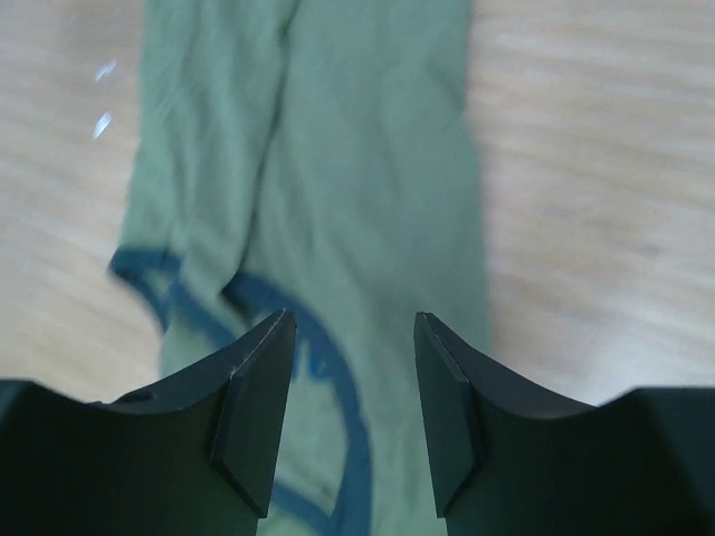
From fingertips to the cloth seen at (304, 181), what's the distance in cm? Digits only. 13.9
